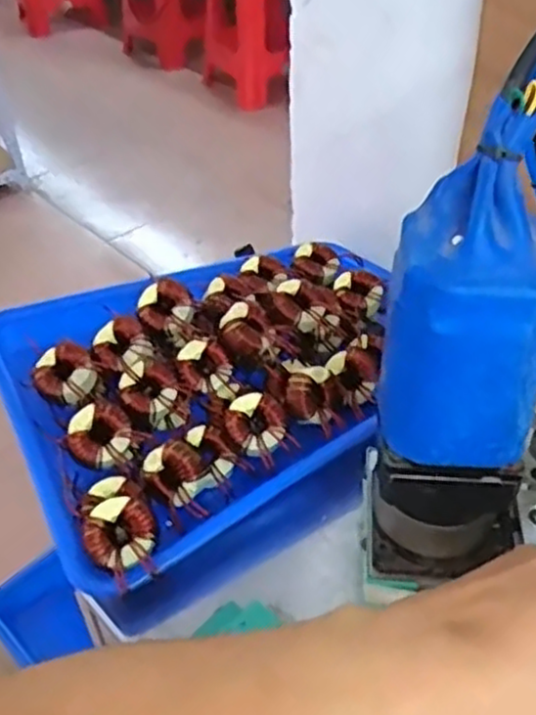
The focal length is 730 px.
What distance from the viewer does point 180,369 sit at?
516mm

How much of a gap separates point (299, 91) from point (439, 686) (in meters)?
0.528

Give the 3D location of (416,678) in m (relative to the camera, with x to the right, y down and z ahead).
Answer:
(0.050, 0.107, 0.253)

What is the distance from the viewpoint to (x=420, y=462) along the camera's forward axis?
1.004ft

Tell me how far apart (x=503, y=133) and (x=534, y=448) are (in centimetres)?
18.5

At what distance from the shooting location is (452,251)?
0.253 meters

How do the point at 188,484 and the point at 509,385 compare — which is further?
the point at 188,484

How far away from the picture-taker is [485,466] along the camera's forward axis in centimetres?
30.4

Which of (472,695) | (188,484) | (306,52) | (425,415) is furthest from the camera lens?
(306,52)

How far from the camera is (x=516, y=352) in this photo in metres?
0.263

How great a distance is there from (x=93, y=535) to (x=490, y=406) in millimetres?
242

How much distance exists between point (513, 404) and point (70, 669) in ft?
0.731

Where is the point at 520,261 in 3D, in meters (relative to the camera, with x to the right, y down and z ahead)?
(0.087, -0.033, 0.248)

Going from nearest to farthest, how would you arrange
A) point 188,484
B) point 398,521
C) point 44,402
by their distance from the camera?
point 398,521, point 188,484, point 44,402

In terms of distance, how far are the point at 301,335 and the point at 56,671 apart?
283 millimetres

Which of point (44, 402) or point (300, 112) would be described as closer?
point (44, 402)

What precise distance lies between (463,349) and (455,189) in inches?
2.36

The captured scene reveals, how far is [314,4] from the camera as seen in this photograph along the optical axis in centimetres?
58.6

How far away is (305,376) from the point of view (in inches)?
19.27

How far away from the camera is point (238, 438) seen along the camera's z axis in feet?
1.533

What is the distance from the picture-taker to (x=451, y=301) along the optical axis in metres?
0.262

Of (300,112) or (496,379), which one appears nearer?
(496,379)

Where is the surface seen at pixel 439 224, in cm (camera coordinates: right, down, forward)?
(6.3, -4.9, 26.5)
